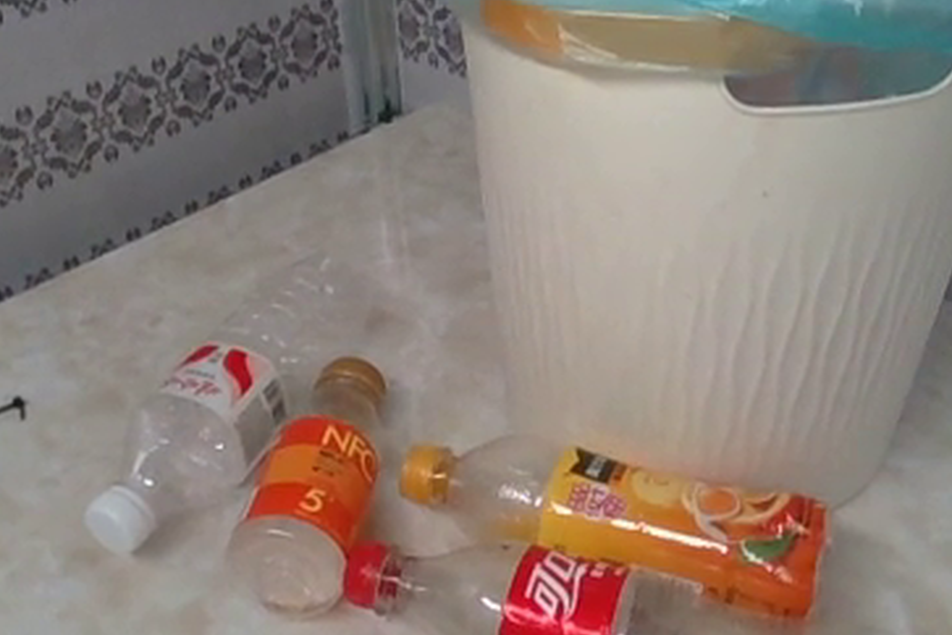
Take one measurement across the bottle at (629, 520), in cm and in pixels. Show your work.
Actual size ≈ 19.9 cm
Endpoints: (401, 471), (816, 562)
Size in the image = √((816 − 401)² + (562 − 471)²) = 425 px
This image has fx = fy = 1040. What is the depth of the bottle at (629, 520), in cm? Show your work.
Depth = focal length × actual size ÷ size in the image = 1040 × 19.9 ÷ 425 = 48.7 cm
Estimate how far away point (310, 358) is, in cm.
64.1
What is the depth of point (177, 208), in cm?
91.2
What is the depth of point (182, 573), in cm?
53.0
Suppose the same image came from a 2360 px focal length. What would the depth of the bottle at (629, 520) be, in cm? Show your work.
Depth = focal length × actual size ÷ size in the image = 2360 × 19.9 ÷ 425 = 110.5 cm
